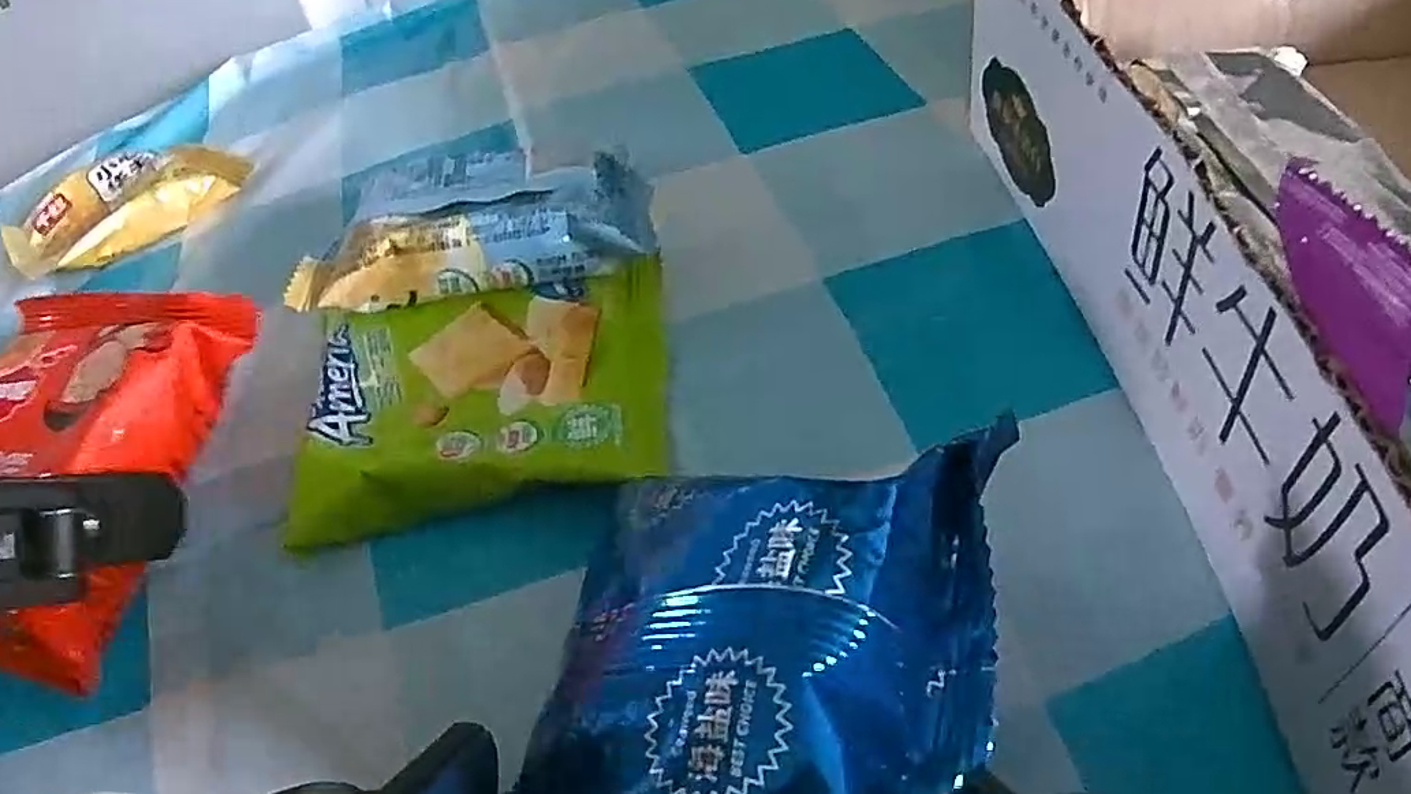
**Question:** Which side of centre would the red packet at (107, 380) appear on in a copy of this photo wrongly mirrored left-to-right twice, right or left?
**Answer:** left

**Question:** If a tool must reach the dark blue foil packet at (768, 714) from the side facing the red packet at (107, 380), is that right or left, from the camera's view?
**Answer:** left

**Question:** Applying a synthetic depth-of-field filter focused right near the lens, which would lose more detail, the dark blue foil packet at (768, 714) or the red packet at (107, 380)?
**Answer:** the red packet

